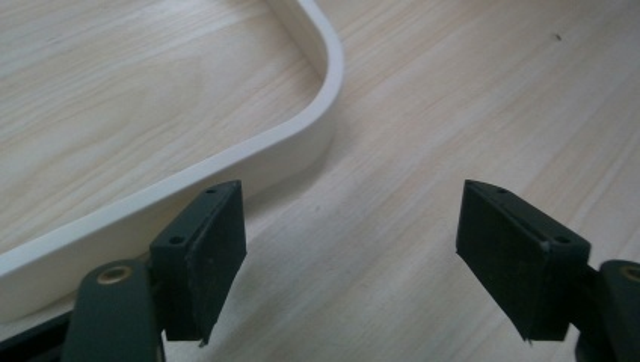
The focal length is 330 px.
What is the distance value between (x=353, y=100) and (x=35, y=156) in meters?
0.137

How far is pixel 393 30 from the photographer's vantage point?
0.581 feet

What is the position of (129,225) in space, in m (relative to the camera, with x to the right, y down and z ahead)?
(-0.061, 0.014, 0.103)

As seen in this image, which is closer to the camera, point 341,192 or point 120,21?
point 341,192

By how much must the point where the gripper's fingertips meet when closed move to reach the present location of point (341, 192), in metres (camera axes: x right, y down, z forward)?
(-0.001, -0.003, 0.026)

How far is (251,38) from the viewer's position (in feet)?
0.540

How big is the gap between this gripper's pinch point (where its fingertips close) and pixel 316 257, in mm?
29

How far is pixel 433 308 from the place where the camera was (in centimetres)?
12.6

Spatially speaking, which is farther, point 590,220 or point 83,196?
point 590,220

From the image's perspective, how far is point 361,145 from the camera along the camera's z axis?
149 mm

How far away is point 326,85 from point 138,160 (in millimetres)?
83

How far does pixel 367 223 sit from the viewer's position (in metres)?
0.136

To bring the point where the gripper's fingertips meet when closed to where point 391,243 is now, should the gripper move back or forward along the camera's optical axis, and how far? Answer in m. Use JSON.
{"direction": "forward", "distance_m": 0.020}

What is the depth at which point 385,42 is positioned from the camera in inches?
6.81

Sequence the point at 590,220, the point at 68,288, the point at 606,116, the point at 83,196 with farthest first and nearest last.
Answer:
the point at 606,116
the point at 590,220
the point at 83,196
the point at 68,288

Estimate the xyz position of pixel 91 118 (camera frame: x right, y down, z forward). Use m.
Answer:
(-0.099, -0.027, 0.140)

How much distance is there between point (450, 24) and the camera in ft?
0.602

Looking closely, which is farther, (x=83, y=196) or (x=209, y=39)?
(x=209, y=39)

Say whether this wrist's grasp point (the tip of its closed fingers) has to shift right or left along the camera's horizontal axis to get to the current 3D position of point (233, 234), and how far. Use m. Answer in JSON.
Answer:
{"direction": "left", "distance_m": 0.033}

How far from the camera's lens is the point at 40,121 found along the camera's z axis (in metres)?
0.137

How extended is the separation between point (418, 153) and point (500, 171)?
39mm

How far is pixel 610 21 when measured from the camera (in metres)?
0.199

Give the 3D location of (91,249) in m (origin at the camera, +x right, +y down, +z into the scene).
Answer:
(-0.072, 0.022, 0.102)

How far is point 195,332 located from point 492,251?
0.073 metres

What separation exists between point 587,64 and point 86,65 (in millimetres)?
261

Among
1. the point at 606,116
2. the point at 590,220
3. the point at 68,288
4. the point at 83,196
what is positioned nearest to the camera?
the point at 68,288

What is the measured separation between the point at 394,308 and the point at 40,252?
116 mm
